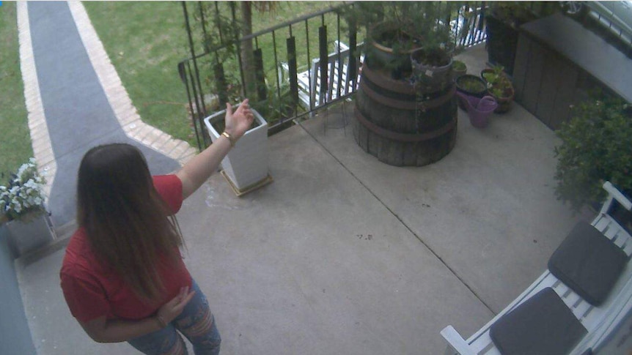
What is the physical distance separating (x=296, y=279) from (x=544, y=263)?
1308 millimetres

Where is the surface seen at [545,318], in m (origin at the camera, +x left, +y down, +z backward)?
(-0.93, 0.57, -2.21)

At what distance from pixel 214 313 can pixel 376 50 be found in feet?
5.58

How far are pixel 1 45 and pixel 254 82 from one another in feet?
15.7

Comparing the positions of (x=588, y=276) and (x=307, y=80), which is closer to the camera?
(x=588, y=276)

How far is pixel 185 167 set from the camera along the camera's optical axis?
197 cm

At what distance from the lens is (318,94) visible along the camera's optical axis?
4.25 m

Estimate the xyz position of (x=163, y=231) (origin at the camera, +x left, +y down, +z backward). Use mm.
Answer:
(452, 161, -1623)

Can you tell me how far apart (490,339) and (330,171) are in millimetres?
1559

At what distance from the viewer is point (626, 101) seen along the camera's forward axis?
3020mm

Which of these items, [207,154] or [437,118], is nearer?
[207,154]

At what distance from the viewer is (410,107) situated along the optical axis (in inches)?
125

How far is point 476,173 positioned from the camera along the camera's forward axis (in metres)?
3.42

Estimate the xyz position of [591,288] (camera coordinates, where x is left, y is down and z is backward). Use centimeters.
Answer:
(-116, 47, -231)

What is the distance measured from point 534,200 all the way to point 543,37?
110 cm

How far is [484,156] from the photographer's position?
3.54 m

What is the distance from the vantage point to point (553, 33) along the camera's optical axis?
3.50 metres

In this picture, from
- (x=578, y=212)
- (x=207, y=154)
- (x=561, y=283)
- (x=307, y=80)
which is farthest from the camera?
(x=307, y=80)

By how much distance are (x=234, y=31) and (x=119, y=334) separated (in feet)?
6.39

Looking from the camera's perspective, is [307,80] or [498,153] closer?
[498,153]

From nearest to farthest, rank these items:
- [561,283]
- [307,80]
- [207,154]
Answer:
[207,154], [561,283], [307,80]

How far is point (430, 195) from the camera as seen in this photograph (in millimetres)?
3279

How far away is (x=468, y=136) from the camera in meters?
3.69
